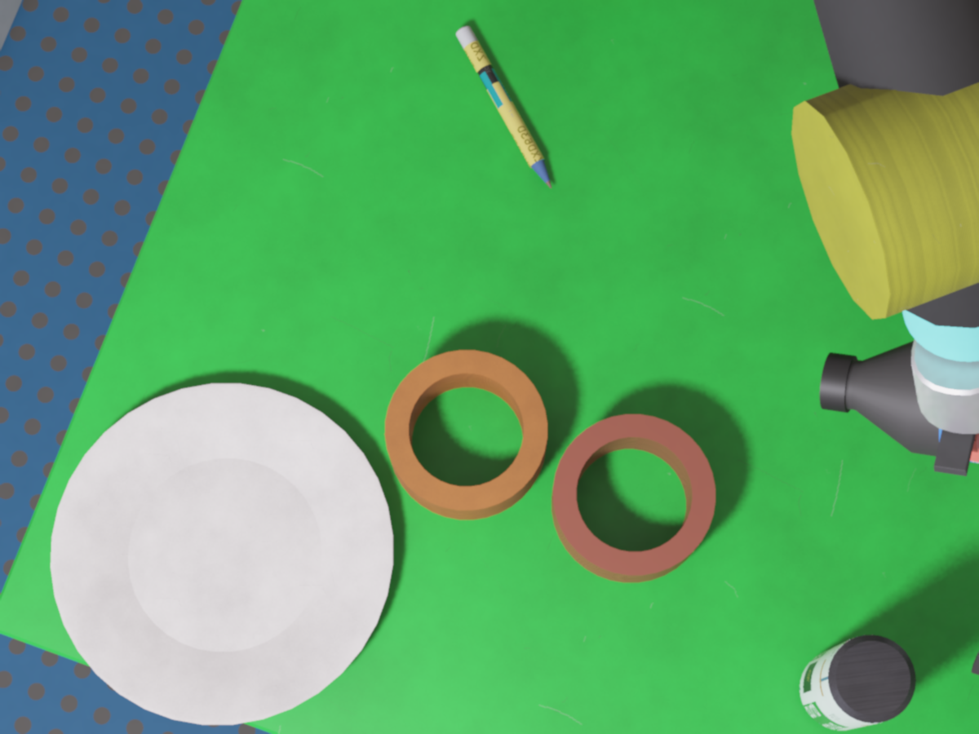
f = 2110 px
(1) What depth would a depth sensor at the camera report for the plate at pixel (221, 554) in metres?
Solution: Looks like 1.42 meters.
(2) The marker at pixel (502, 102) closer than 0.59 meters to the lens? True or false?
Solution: false
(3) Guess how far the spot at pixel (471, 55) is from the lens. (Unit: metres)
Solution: 1.48 meters.
